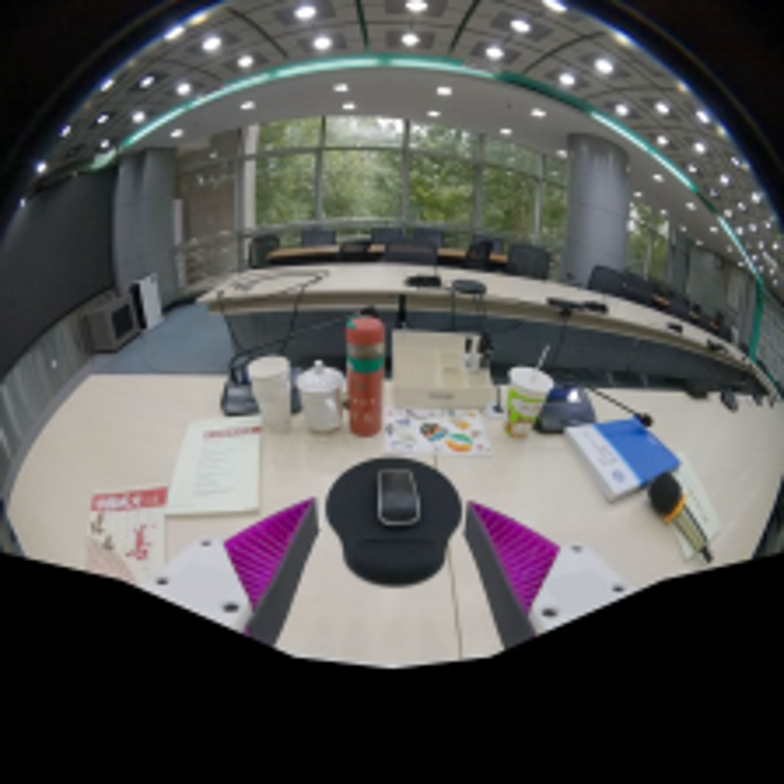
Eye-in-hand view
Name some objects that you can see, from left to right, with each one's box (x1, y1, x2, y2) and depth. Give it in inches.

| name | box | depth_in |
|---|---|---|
| white notebook | [168, 416, 262, 514] | 19.4 |
| white lidded mug | [248, 357, 290, 434] | 20.0 |
| white paper cup | [256, 385, 290, 434] | 21.6 |
| white lidded mug | [298, 360, 343, 430] | 21.0 |
| black mouse pad | [326, 458, 462, 584] | 14.5 |
| red thermos bottle | [346, 315, 385, 438] | 19.5 |
| colorful sticker sheet | [385, 410, 490, 455] | 24.2 |
| beige box | [392, 329, 494, 410] | 27.7 |
| green white drink cup | [504, 368, 553, 438] | 20.8 |
| blue book | [564, 416, 679, 500] | 19.9 |

